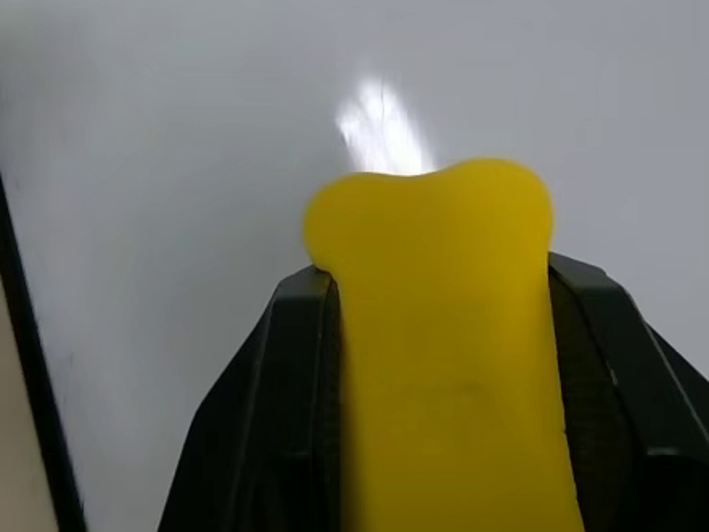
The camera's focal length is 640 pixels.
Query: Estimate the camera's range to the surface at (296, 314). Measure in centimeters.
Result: 8.2 centimeters.
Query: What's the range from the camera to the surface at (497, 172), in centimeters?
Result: Somewhere near 9.2 centimeters.
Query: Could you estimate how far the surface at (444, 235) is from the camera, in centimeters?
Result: Estimated at 8.9 centimeters.
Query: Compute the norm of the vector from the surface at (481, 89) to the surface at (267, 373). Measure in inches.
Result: They're about 3.4 inches apart.
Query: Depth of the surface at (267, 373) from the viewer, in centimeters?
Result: 7.1 centimeters from the camera.
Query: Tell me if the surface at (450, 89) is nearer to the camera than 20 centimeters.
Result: yes
